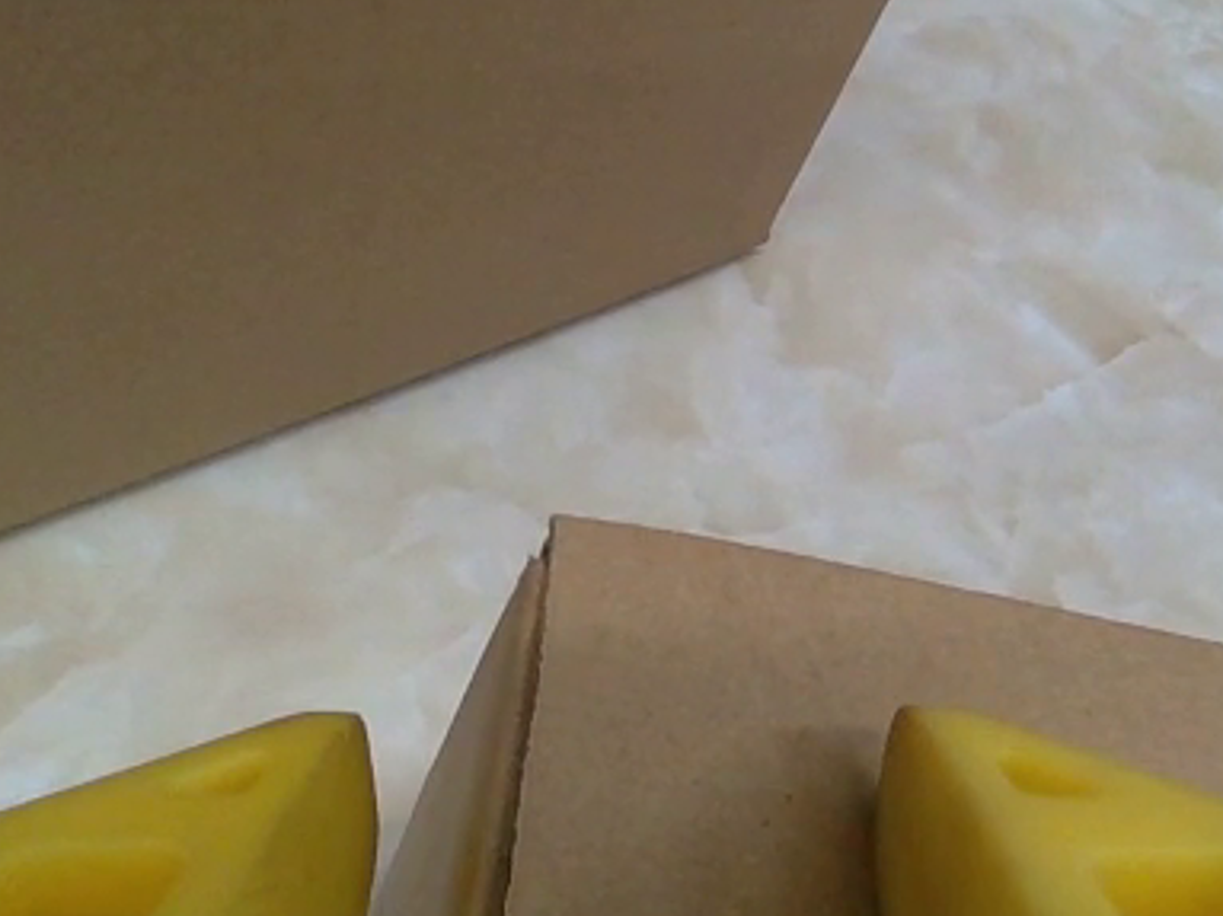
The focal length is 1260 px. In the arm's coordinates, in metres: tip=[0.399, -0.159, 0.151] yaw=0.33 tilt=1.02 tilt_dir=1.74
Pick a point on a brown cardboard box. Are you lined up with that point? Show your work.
Brown cardboard box: pixel (627, 888)
Where the gripper would land if lowered straight down: (619, 788)
Gap right in the picture ~ 0.001 m
Gap up in the picture ~ -0.008 m
Picture right, in the arm's axes = (cos(yaw), sin(yaw)) = (cos(0.33), sin(0.33)) = (0.946, 0.324)
Picture up, in the arm's axes = (-sin(yaw), cos(yaw)) = (-0.324, 0.946)
Move = gap right * picture right + gap up * picture up = 0.001 * (0.946, 0.324) + (-0.008) * (-0.324, 0.946) = (0.004, -0.007) m
Goal = tip + move = (0.399, -0.159) + (0.004, -0.007) = (0.403, -0.166) m
Length of the move = sqrt(0.004**2 + (-0.007)**2) = 0.008 m
Lined up (within 0.02 m)? 0.008 < 0.02, so yes
